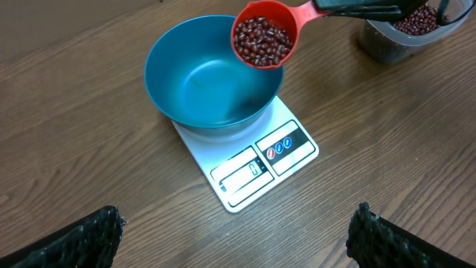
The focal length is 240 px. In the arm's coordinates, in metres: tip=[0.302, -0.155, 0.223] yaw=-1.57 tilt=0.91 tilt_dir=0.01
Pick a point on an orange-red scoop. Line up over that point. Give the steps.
Orange-red scoop: pixel (290, 18)
Where the gripper would land: (238, 242)
Error right in the image ≈ 0.046 m
Error up in the image ≈ 0.181 m
Image right, in the arm's axes = (cos(yaw), sin(yaw)) = (cos(-1.57), sin(-1.57)) = (0.001, -1.000)
Image up, in the arm's axes = (-sin(yaw), cos(yaw)) = (1.000, 0.001)
Move = error right × image right + error up × image up = 0.046 × (0.001, -1.000) + 0.181 × (1.000, 0.001) = (0.181, -0.046) m
Goal = tip + move = (0.302, -0.155) + (0.181, -0.046) = (0.483, -0.201) m
Distance to move = √(0.181² + (-0.046)²) = 0.187 m
Lined up to begin with (within 0.02 m)? 0.187 ≥ 0.02, so no
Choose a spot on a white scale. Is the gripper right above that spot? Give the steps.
White scale: pixel (247, 160)
Where the gripper would land: (238, 242)
Error right in the image ≈ 0.010 m
Error up in the image ≈ 0.102 m
Image right, in the arm's axes = (cos(yaw), sin(yaw)) = (cos(-1.57), sin(-1.57)) = (0.001, -1.000)
Image up, in the arm's axes = (-sin(yaw), cos(yaw)) = (1.000, 0.001)
Move = error right × image right + error up × image up = 0.010 × (0.001, -1.000) + 0.102 × (1.000, 0.001) = (0.102, -0.010) m
Goal = tip + move = (0.302, -0.155) + (0.102, -0.010) = (0.404, -0.165) m
Distance to move = √(0.102² + (-0.010)²) = 0.102 m
Lined up (within 0.02 m)? 0.102 ≥ 0.02, so no
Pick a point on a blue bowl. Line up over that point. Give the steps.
Blue bowl: pixel (209, 91)
Where the gripper would land: (238, 242)
Error right in the image ≈ -0.045 m
Error up in the image ≈ 0.197 m
Image right, in the arm's axes = (cos(yaw), sin(yaw)) = (cos(-1.57), sin(-1.57)) = (0.001, -1.000)
Image up, in the arm's axes = (-sin(yaw), cos(yaw)) = (1.000, 0.001)
Move = error right × image right + error up × image up = -0.045 × (0.001, -1.000) + 0.197 × (1.000, 0.001) = (0.197, 0.045) m
Goal = tip + move = (0.302, -0.155) + (0.197, 0.045) = (0.499, -0.110) m
Distance to move = √(0.197² + 0.045²) = 0.202 m
Lined up to begin with (within 0.02 m)? 0.202 ≥ 0.02, so no
